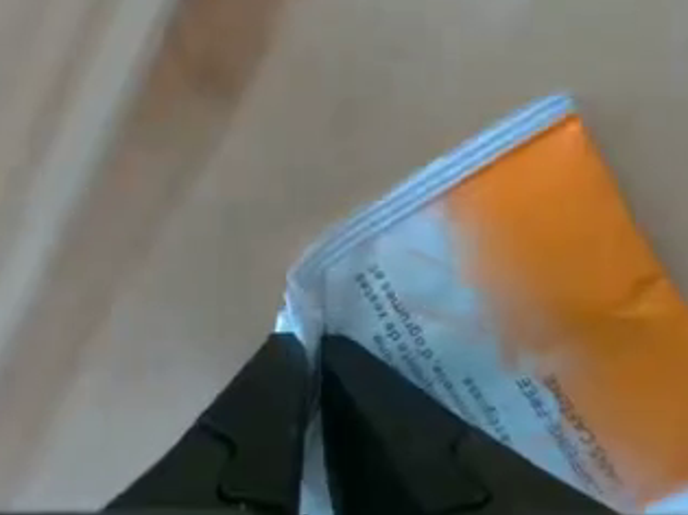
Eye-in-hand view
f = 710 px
Let me know the depth of the point at (378,221). In centimeters, please. A rough figure will do. Answer in JSON.
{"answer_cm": 10}
Let me know the depth of the point at (352,511). In centimeters, please. A rough figure will do. Answer in JSON.
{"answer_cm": 9}
Let me know the depth of the point at (289,171). In centimeters, please. A rough figure will do. Answer in JSON.
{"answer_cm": 10}
Let me know the depth of the point at (597,110). In centimeters, please. A rough figure will do. Answer in JSON.
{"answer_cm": 10}
Let me know the depth of the point at (544,166). In centimeters, please. A rough figure will do. Answer in JSON.
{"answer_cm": 10}
Let me know the depth of the point at (46,358). In centimeters, please. A rough figure will do. Answer in JSON.
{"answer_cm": 10}
